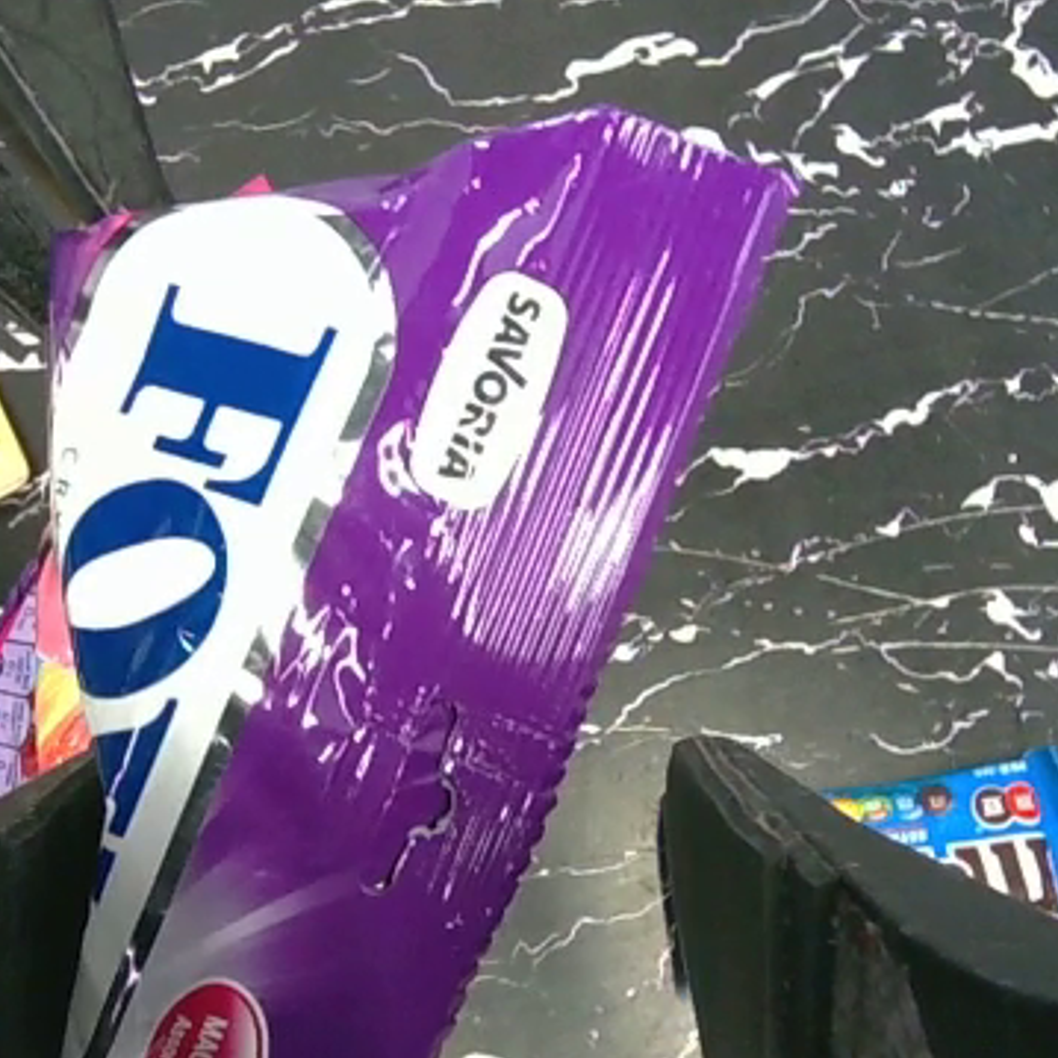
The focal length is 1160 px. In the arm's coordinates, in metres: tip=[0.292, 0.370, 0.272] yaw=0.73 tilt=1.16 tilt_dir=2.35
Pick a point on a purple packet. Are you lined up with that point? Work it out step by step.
Purple packet: at (378, 417)
Going straight down, the gripper lands at: (413, 757)
Gap right in the image ≈ 0.003 m
Gap up in the image ≈ 0.024 m
Image right, in the arm's axes = (cos(yaw), sin(yaw)) = (cos(0.73), sin(0.73)) = (0.745, 0.667)
Image up, in the arm's axes = (-sin(yaw), cos(yaw)) = (-0.667, 0.745)
Move = gap right * image right + gap up * image up = 0.003 * (0.745, 0.667) + 0.024 * (-0.667, 0.745) = (-0.014, 0.020) m
Target = tip + move = (0.292, 0.370) + (-0.014, 0.020) = (0.278, 0.390) m
Distance to move = sqrt((-0.014)^2 + 0.020^2) = 0.024 m
Lined up (within 0.02 m)? 0.024 >= 0.02, so no
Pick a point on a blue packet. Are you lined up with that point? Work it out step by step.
Blue packet: at (1000, 823)
Going straight down, the gripper lands at: (413, 757)
Gap right in the image ≈ 0.161 m
Gap up in the image ≈ 0.016 m, after correcting for the viewing angle (in raw pixels, the point is below the landing spot)
Image right, in the arm's axes = (cos(yaw), sin(yaw)) = (cos(0.73), sin(0.73)) = (0.745, 0.667)
Image up, in the arm's axes = (-sin(yaw), cos(yaw)) = (-0.667, 0.745)
Move = gap right * image right + gap up * image up = 0.161 * (0.745, 0.667) + 0.016 * (-0.667, 0.745) = (0.109, 0.119) m
Target = tip + move = (0.292, 0.370) + (0.109, 0.119) = (0.401, 0.489) m
Distance to move = sqrt(0.109^2 + 0.119^2) = 0.161 m
Lined up (within 0.02 m)? 0.161 >= 0.02, so no
